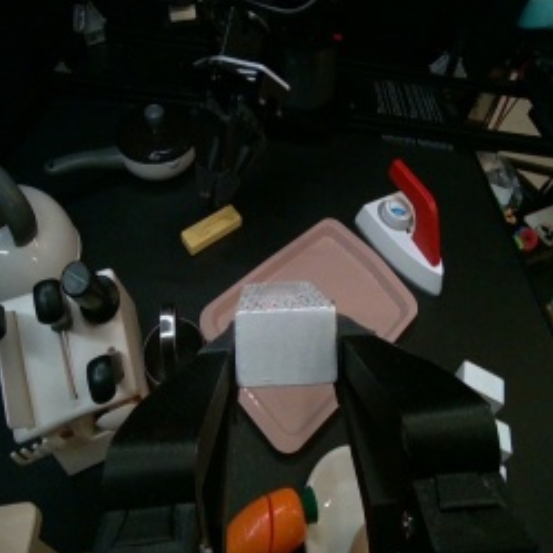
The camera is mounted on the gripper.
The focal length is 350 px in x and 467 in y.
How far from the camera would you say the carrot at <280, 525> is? Maybe 0.264 m.
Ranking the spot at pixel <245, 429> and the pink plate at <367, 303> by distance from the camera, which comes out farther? The pink plate at <367, 303> sits farther back.
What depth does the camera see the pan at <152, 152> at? Maybe 0.491 m.
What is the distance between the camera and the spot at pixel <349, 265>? Maybe 0.445 m.
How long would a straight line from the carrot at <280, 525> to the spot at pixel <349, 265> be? Straight line: 0.254 m.
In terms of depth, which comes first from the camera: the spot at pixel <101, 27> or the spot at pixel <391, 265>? I'd say the spot at pixel <391, 265>.
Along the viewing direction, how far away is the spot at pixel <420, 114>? It's about 0.647 m away.
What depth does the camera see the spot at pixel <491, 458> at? Depth: 0.072 m.
